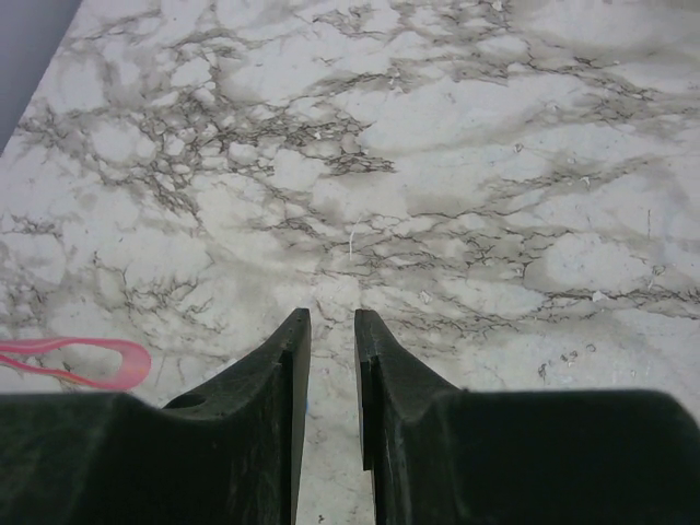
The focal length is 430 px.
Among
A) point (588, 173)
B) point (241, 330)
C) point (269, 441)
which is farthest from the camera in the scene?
point (241, 330)

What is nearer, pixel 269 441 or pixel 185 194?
pixel 269 441

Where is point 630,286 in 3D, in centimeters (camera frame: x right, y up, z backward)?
(19.5, -1.5, -29.8)

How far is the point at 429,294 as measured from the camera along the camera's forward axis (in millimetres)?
341

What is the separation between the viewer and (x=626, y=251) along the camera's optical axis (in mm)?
305

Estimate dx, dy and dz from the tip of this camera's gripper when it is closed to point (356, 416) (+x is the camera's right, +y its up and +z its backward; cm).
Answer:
(1.0, -9.9, -18.4)

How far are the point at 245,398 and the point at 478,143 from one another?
340 mm

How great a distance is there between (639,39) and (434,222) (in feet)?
0.73

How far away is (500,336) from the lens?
0.32 meters

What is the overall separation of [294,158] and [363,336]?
0.33 m

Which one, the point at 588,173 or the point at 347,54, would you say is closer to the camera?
the point at 588,173

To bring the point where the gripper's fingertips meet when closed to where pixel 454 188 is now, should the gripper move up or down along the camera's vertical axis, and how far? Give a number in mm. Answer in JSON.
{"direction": "up", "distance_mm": 82}

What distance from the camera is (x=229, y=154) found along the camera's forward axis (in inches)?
17.61

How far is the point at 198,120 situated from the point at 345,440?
1.207 feet

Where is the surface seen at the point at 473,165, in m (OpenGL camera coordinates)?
(0.101, 0.083, -0.360)

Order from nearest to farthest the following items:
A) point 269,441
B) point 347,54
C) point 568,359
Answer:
point 269,441
point 568,359
point 347,54

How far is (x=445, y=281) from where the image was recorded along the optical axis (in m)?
0.34

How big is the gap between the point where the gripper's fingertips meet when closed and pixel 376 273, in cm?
21.3

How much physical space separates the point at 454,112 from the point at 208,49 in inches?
12.31

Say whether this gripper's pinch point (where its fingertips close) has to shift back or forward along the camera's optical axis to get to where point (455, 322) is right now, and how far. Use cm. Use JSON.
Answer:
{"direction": "forward", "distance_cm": 18.0}

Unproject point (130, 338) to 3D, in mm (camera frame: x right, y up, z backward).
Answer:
(-218, -73, -422)

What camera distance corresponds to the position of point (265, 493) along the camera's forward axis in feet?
0.23

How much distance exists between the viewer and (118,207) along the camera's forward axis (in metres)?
0.48

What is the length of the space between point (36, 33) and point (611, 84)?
2.431 ft

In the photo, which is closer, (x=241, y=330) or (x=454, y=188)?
(x=454, y=188)

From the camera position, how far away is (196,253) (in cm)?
42.5

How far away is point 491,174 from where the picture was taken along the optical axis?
0.35 meters
